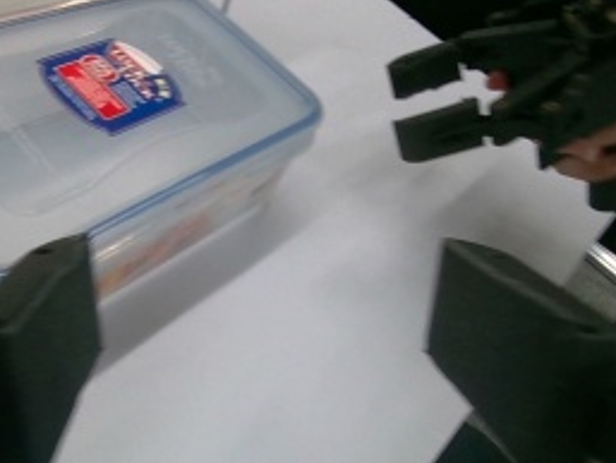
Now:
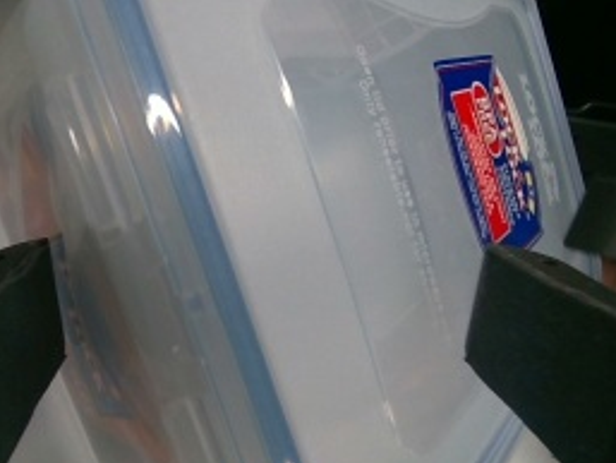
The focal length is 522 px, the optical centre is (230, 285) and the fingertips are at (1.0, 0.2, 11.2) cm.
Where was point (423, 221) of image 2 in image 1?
[22, 124]
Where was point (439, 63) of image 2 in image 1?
[43, 59]
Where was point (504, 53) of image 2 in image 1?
[138, 31]
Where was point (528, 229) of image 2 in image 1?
[159, 105]
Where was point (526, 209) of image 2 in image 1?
[155, 97]
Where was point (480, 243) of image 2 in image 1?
[86, 122]
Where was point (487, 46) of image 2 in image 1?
[112, 35]
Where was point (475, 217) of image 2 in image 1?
[80, 112]
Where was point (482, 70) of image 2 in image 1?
[99, 48]
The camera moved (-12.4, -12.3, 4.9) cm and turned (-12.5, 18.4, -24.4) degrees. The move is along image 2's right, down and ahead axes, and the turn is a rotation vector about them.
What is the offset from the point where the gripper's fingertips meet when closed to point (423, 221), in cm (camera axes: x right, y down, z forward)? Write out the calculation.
In image 1: (22, 124)
Lens distortion: small
Without the rotation = (22, 124) rotated by (12.5, -18.4, 24.4) degrees = (-97, -201)
Disparity in x = -97 − 423 = -520 px
Pixels from centre = -97 − 230 = -327 px
Depth = (focal length × move right − pixels from centre × move ahead) ÷ disparity = (522 × (-12.4) − (-327) × 4.9) ÷ (-520) = (-6472.8 − (-1602.3)) ÷ (-520) = -4870.5 ÷ (-520) = 9.4 cm
Right of the camera = (x − centre x) × depth ÷ focal length = (423 − 230) × 9.4 ÷ 522 = 3.5 cm
Down from the camera = (y − centre y) × depth ÷ focal length = (221 − 285) × 9.4 ÷ 522 = -1.2 cm
Offset = (right, down, depth) − fingertips = (3.5, -1.2, 9.4) − (1.0, 0.2, 11.2) = (2.5, -1.4, -1.8) cm
Is that point where the fingertips would close? no
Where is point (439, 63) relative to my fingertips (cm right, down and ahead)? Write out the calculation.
In image 1: (43, 59)
Lens distortion: small
Without the rotation = (43, 59) rotated by (12.5, -18.4, 24.4) degrees = (-36, -271)
Disparity in x = -36 − 439 = -475 px
Pixels from centre = -36 − 230 = -266 px
Depth = (focal length × move right − pixels from centre × move ahead) ÷ disparity = (522 × (-12.4) − (-266) × 4.9) ÷ (-475) = (-6472.8 − (-1303.4)) ÷ (-475) = -5169.4 ÷ (-475) = 10.9 cm
Right of the camera = (x − centre x) × depth ÷ focal length = (439 − 230) × 10.9 ÷ 522 = 4.4 cm
Down from the camera = (y − centre y) × depth ÷ focal length = (63 − 285) × 10.9 ÷ 522 = -4.6 cm
Offset = (right, down, depth) − fingertips = (4.4, -4.6, 10.9) − (1.0, 0.2, 11.2) = (3.4, -4.8, -0.3) cm
Is that point where the fingertips would close? no
